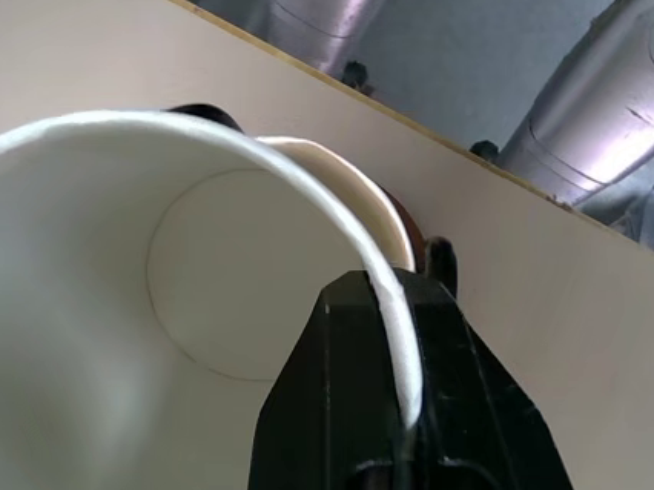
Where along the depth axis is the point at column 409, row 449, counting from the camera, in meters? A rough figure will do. 0.06
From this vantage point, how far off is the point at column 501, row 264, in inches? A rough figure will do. 11
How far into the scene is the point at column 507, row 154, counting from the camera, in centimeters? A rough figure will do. 47
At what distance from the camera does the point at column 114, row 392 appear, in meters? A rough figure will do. 0.13
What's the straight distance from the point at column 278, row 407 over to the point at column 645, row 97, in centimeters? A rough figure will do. 36
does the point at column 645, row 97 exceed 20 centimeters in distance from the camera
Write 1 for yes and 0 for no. 1
